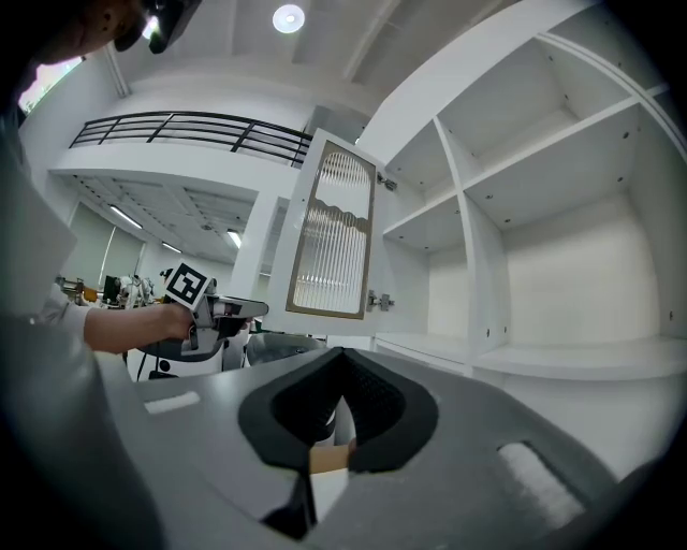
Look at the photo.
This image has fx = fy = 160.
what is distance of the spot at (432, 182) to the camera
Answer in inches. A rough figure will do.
Looks like 24 inches.
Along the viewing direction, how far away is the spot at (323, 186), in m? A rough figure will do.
0.46 meters or so.
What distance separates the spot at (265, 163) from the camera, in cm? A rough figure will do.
Depth: 148 centimeters.
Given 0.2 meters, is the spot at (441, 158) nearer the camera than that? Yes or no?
no
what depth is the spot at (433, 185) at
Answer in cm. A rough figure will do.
It's 61 centimeters away.
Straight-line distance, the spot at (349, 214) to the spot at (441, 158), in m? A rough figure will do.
roughly 0.42 meters
